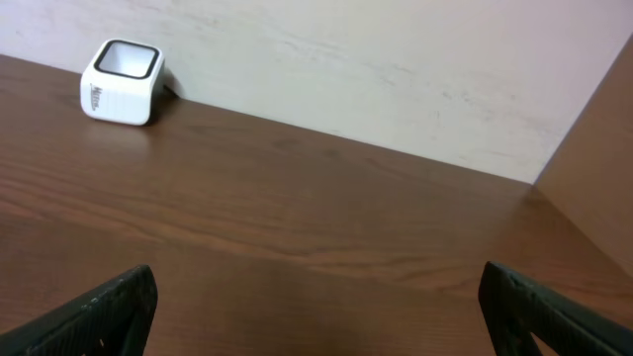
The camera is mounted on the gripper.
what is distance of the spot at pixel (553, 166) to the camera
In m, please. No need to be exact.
0.64 metres.
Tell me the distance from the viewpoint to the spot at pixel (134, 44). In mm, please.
477 millimetres.
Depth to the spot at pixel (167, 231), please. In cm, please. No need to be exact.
31 centimetres.
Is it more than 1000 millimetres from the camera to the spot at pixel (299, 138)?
No.
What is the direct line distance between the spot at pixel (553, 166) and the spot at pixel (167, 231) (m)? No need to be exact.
0.71 metres.
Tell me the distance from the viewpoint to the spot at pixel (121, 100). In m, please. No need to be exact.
0.44 metres.
